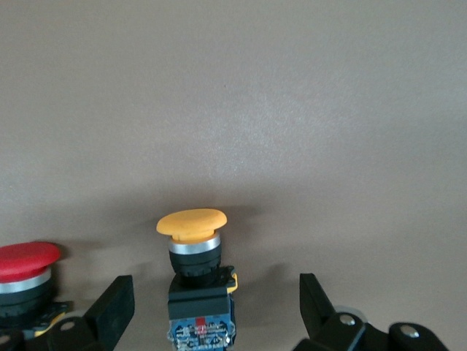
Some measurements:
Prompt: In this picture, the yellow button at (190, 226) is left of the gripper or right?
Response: Left.

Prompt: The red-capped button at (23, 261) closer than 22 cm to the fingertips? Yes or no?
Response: Yes.

